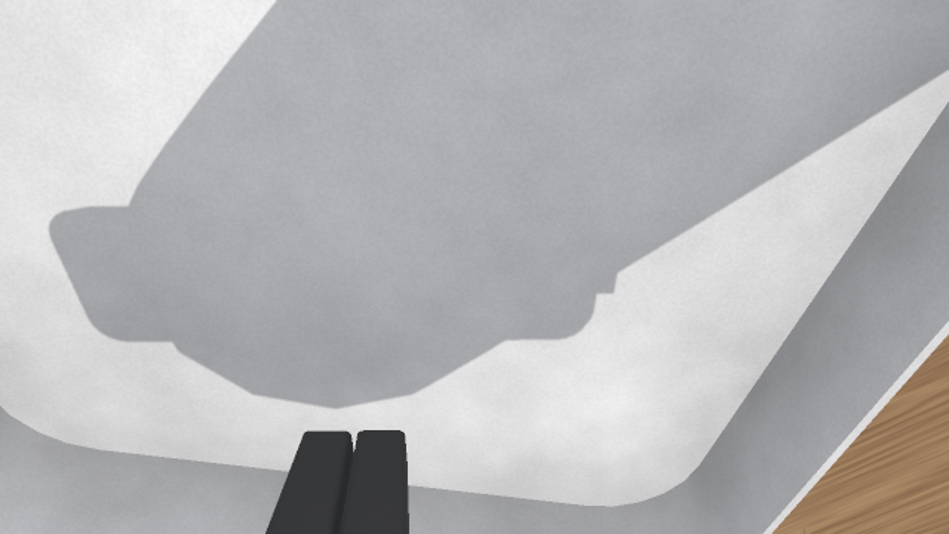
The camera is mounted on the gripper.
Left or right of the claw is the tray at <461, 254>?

right

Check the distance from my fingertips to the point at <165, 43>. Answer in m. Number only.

0.091

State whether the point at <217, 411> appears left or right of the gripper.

left

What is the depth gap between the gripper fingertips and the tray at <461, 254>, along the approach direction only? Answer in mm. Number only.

62

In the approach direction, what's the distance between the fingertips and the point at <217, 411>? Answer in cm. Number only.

6.3

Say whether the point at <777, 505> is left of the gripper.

No

